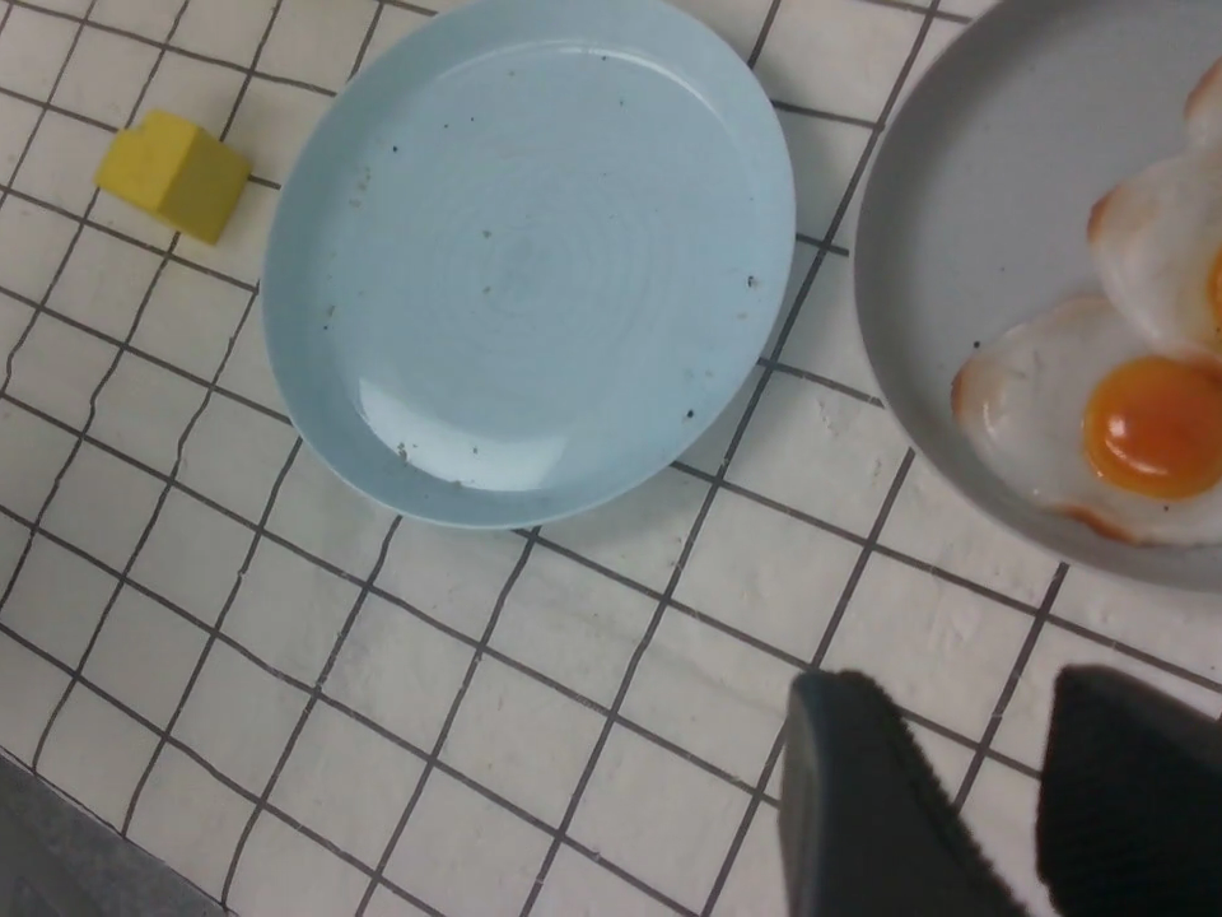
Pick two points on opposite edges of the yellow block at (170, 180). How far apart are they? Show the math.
Actual size ~ 3.6 cm
Opposite edges: (152, 215), (199, 127)
Size in the image = sqrt((199 - 152)**2 + (215 - 127)**2) = 100 px
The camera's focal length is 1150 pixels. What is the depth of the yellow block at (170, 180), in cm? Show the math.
Depth = focal length * actual size / size in the image = 1150 * 3.6 / 100 = 41.4 cm
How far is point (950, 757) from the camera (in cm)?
31.3
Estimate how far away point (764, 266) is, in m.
0.36
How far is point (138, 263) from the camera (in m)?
0.46
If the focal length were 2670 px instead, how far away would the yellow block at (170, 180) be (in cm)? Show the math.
Depth = focal length * actual size / size in the image = 2670 * 3.6 / 100 = 96.1 cm
